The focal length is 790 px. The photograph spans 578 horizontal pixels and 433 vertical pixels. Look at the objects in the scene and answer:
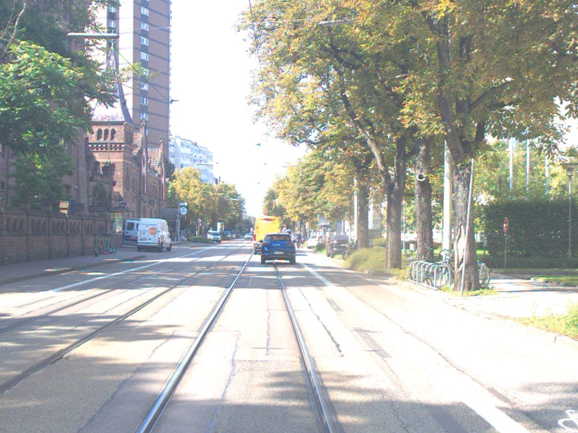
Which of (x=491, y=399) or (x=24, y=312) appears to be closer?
(x=491, y=399)

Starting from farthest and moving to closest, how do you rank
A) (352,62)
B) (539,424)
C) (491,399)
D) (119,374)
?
(352,62) → (119,374) → (491,399) → (539,424)

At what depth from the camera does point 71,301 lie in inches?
676

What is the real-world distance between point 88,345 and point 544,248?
2909cm

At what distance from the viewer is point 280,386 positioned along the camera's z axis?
7.83 m

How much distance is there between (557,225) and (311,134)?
47.5ft

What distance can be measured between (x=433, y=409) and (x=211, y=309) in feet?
29.2

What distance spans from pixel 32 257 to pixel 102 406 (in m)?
30.0

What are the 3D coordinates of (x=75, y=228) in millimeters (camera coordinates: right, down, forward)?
(-11929, 622, 44221)

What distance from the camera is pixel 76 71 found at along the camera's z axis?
34.2m

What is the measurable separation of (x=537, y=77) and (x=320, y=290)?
8576 millimetres

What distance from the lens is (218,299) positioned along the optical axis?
1812 centimetres

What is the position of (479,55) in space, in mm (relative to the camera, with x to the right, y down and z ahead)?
(3325, -2675, 13987)

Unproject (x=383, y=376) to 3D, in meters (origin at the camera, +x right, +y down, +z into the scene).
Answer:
(1.02, 1.64, 8.53)

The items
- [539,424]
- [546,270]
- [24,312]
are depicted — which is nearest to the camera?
[539,424]

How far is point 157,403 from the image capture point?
7.00 meters

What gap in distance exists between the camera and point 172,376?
8.25 metres

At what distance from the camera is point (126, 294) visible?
18.9m

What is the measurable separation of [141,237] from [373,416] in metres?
58.0

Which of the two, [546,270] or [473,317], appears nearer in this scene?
[473,317]

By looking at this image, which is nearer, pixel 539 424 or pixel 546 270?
pixel 539 424

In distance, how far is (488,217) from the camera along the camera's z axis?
35.8 metres

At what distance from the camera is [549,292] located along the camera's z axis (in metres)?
21.2
